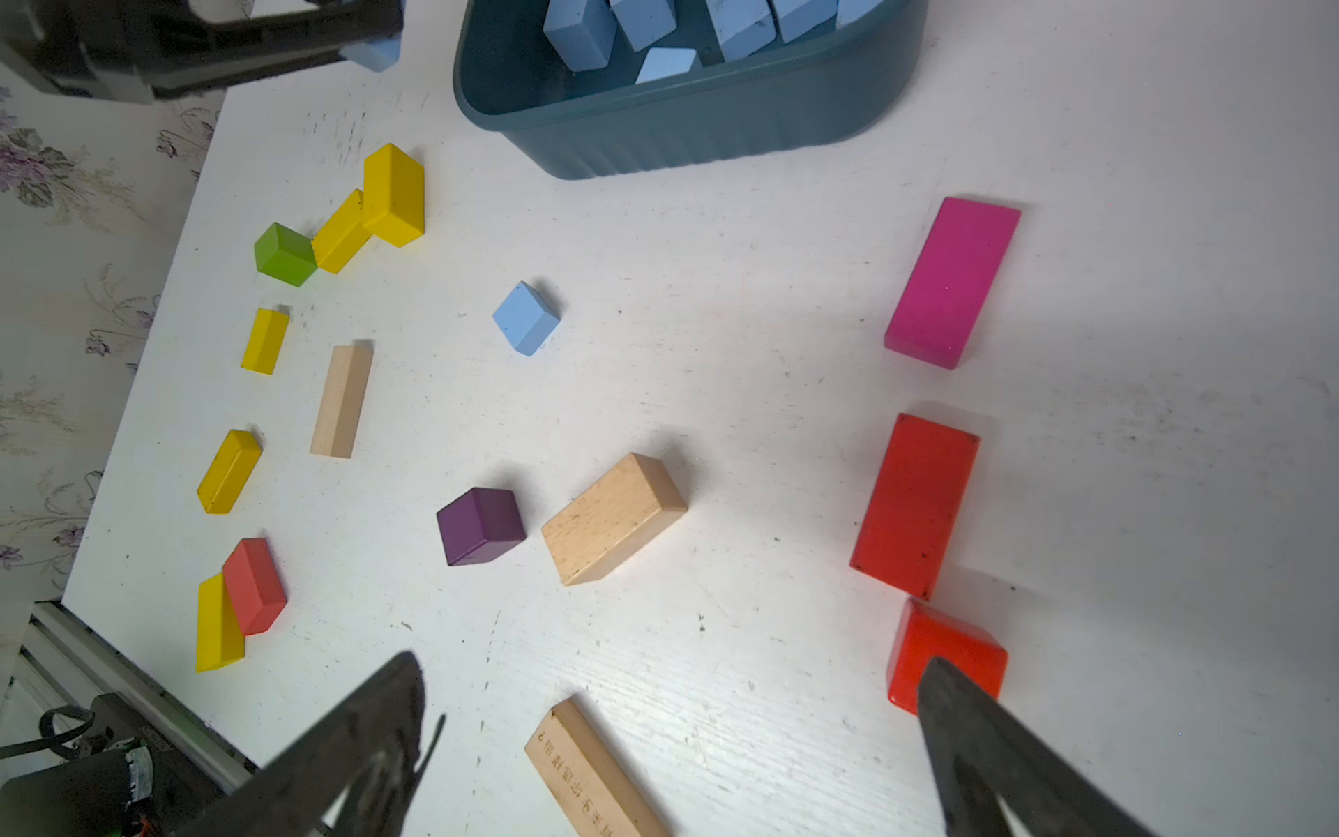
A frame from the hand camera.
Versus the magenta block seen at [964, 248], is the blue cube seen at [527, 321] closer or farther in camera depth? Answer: Farther.
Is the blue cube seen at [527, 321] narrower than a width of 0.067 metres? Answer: Yep.
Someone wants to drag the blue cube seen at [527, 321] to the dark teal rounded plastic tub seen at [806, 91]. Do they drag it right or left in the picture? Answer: Right.
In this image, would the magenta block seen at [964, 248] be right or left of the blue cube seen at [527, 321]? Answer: Right.
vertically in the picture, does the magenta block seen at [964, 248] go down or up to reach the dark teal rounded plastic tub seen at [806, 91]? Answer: Up.
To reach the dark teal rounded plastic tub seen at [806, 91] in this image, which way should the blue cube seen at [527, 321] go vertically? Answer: Up.
